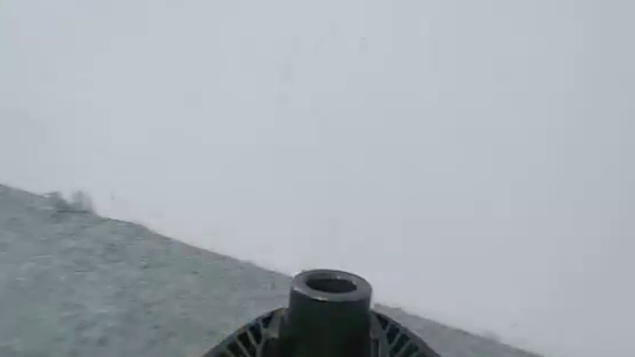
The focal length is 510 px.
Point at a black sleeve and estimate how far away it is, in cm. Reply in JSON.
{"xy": [326, 355], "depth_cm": 11.0}
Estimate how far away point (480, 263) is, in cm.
35.1
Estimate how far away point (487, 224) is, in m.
0.342
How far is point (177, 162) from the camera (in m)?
0.386
